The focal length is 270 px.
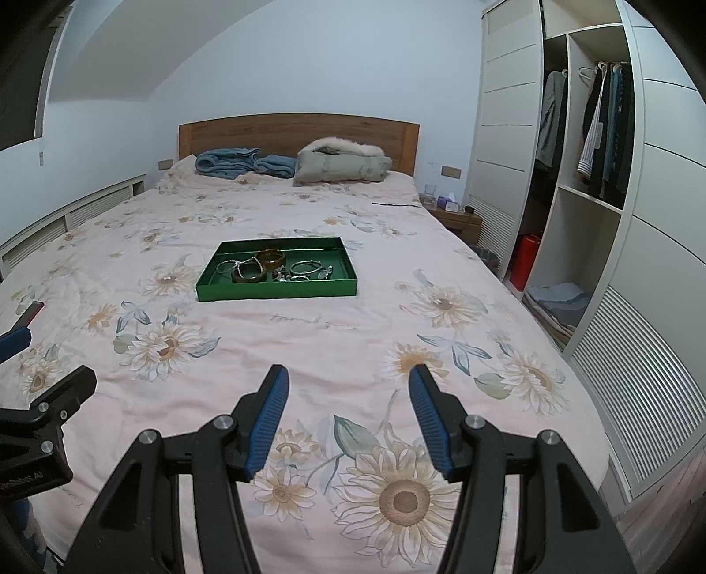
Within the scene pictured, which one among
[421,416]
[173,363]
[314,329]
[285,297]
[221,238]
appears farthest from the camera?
[221,238]

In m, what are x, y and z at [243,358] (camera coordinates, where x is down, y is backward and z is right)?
(0.083, -0.341, -0.143)

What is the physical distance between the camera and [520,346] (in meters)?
0.395

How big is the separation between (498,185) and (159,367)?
6.228 feet

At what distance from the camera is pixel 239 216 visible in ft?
2.918

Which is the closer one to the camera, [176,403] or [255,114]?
[176,403]

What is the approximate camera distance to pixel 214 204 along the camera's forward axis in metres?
1.038

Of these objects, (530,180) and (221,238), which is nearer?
(221,238)

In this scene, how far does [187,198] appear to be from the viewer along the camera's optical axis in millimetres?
1173

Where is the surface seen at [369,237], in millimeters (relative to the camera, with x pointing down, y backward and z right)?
(-174, -781, 58)

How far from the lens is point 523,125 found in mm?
1093

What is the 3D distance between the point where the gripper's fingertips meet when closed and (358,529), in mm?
169

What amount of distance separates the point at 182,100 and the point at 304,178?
1.418 m

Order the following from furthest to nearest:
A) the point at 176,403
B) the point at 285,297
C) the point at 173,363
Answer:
the point at 285,297 > the point at 173,363 > the point at 176,403

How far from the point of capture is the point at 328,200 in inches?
46.22

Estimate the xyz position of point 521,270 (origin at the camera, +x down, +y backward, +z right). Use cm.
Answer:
(-16.2, -138.7, 103.0)

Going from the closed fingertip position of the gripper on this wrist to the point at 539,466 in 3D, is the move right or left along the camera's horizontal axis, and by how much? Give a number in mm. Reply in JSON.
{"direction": "right", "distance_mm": 52}

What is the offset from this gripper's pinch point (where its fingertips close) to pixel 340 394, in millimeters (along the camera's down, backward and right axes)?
(79, -180, -12)

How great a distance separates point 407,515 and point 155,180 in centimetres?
266.0

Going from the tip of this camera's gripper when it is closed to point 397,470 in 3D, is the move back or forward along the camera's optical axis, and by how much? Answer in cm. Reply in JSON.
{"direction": "forward", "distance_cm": 9.7}

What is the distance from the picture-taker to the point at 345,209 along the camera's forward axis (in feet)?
3.412

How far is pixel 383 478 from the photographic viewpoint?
219mm

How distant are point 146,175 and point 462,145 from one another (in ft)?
8.775

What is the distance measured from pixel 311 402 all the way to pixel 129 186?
243.4 cm

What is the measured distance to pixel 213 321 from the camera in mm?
397

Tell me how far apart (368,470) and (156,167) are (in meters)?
2.590

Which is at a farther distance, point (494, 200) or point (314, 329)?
point (494, 200)
